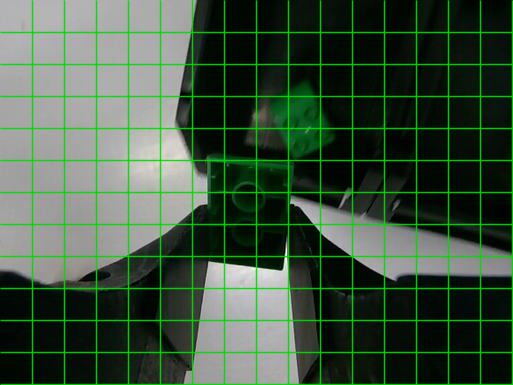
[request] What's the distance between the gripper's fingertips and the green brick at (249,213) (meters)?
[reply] 0.009 meters
